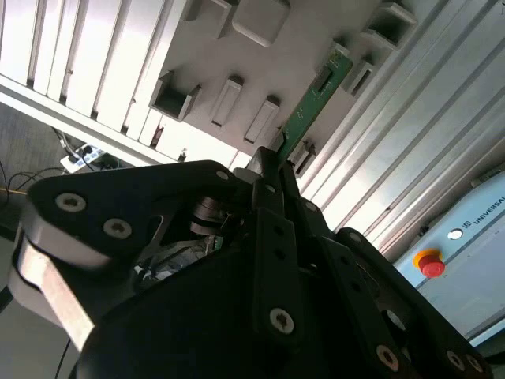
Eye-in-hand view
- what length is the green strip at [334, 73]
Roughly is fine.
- 59 millimetres
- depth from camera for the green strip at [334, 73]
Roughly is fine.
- 155 millimetres
